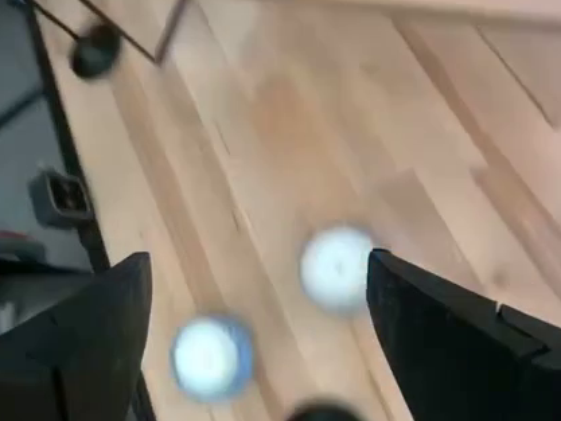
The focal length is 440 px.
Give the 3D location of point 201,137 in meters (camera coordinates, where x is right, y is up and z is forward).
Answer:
(-0.073, 0.066, 0.393)

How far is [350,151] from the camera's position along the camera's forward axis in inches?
13.72

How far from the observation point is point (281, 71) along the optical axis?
37.8 centimetres

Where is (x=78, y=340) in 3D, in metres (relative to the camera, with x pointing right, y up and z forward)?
(-0.030, -0.019, 0.062)

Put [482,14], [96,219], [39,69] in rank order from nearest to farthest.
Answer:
[482,14] → [96,219] → [39,69]

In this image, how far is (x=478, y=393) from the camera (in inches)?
2.91

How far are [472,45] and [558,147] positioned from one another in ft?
0.306

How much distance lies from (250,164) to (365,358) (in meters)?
0.175

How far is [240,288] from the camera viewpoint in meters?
0.358

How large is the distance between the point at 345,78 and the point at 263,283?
0.177 m

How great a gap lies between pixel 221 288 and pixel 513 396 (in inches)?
12.20

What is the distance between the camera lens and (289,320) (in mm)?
342

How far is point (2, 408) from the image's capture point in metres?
0.042

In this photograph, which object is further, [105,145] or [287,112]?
[105,145]

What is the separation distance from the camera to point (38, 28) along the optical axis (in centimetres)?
49.2

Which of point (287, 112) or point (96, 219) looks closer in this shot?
point (287, 112)

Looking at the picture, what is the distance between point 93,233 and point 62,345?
15.11 inches

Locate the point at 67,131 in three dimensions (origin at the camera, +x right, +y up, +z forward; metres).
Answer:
(-0.230, 0.086, 0.449)

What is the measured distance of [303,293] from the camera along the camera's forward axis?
1.122ft

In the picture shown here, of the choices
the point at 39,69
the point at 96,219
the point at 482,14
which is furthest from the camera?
the point at 39,69

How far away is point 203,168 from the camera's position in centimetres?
38.7

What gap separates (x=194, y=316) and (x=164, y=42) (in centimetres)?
26.7

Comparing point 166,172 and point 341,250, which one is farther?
point 166,172
